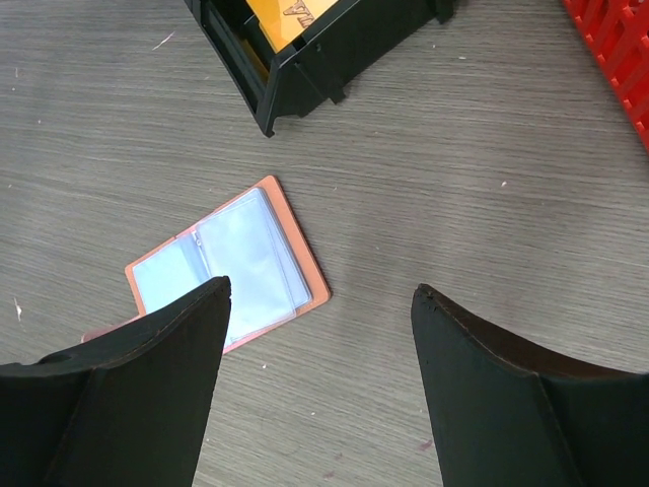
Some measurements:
Q1. Estimate how far the spot at pixel (583, 132) lies from the spot at pixel (232, 22) in the physical scene. In centimetres, please.
A1. around 24.5 cm

Q2. Does the spot at pixel (232, 22) lie farther from the camera than the spot at pixel (583, 132)?
A2. yes

Q3. What's the depth to the spot at pixel (297, 404)? In centimetres, please.
A3. around 28.5 cm

Q4. Give me the range from the camera to the spot at pixel (435, 187). In centimetres, please.
A4. around 26.4 cm

